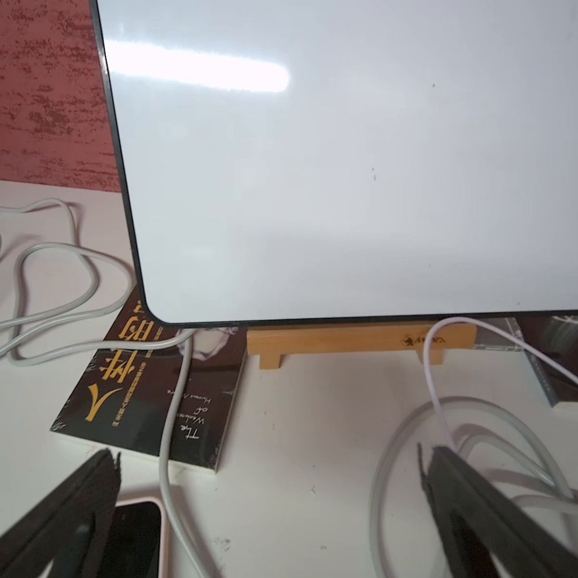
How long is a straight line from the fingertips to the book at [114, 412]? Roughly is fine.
Approx. 23 cm.
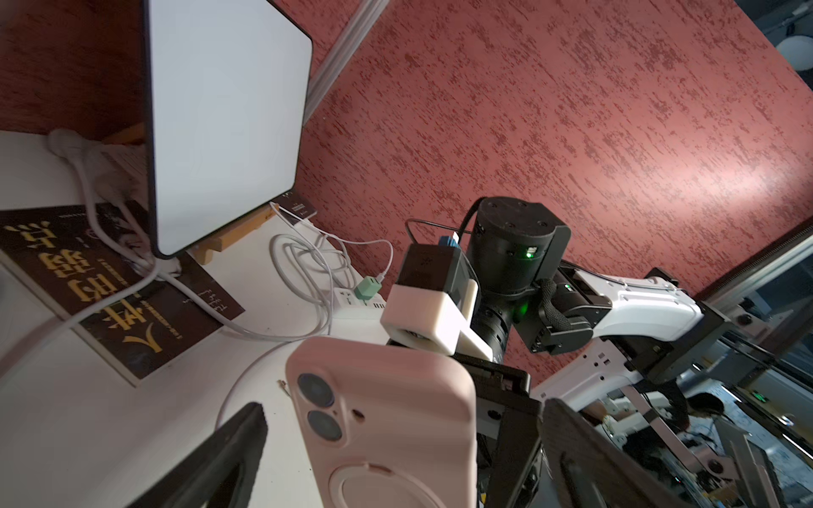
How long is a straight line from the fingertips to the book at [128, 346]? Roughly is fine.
Approx. 33 cm.
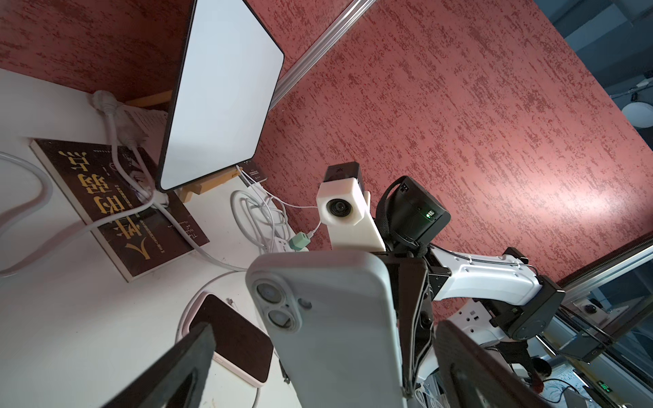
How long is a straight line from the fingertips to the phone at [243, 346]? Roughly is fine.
Approx. 33 cm.
